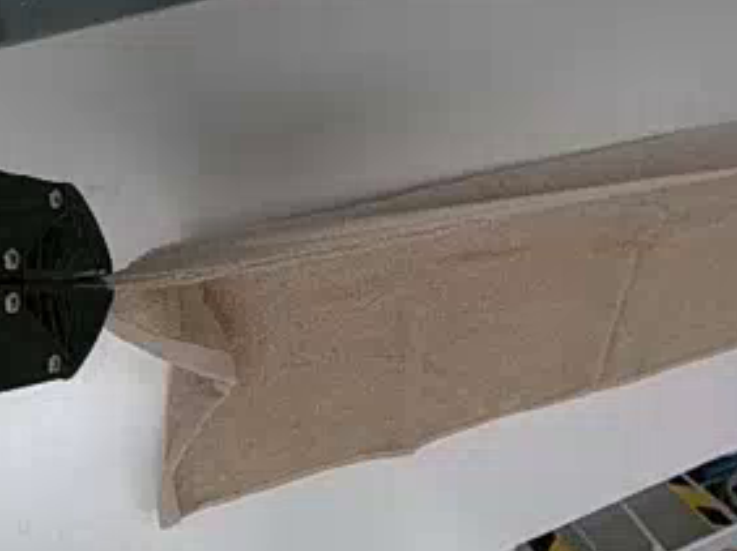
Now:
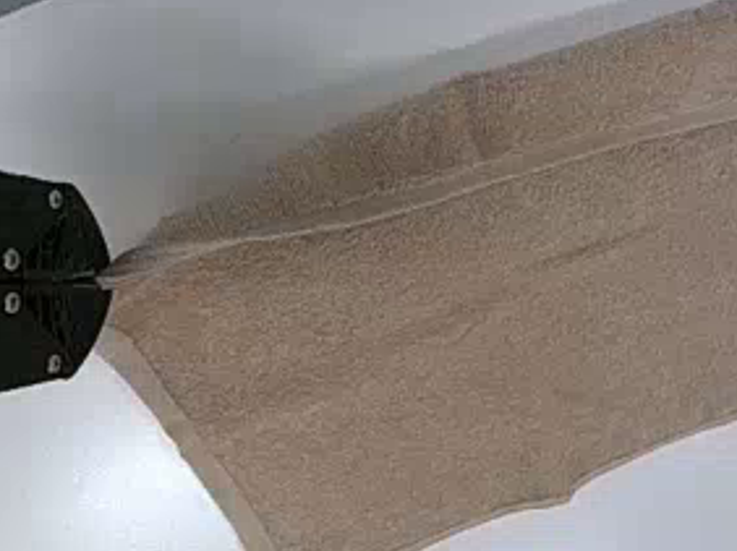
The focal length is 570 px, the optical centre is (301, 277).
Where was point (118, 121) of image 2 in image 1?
[23, 160]
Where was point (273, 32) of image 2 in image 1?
[169, 102]
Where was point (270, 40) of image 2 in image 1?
[166, 108]
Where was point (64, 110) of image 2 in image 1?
out of view
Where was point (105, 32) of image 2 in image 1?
[18, 87]
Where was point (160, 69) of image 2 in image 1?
[66, 121]
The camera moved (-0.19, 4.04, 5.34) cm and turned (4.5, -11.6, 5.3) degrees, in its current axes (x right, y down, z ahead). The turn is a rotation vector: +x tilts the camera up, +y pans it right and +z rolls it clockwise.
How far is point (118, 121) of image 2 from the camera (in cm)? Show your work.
Same point in image 1: (23, 160)
Lens distortion: small
With the camera's turn undone = (23, 160) rotated by (-4.5, 11.6, -5.3) degrees = (150, 232)
Parallax in y = 232 - 121 = 111 px
Pixels from centre = 232 - 277 = -45 px
Depth = (focal length * move down - pixels from centre * move ahead) / parallax = (570 * 4.04 - (-45) * 5.34) / 111 = (2302.8 - (-240.3)) / 111 = 2543.1 / 111 = 22.9 cm
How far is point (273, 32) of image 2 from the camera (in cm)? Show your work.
Same point in image 1: (169, 102)
Lens distortion: small
With the camera's turn undone = (169, 102) rotated by (-4.5, 11.6, -5.3) degrees = (275, 161)
Parallax in y = 161 - 32 = 129 px
Pixels from centre = 161 - 277 = -116 px
Depth = (focal length * move down - pixels from centre * move ahead) / parallax = (570 * 4.04 - (-116) * 5.34) / 129 = (2302.8 - (-619.44)) / 129 = 2922.24 / 129 = 22.7 cm
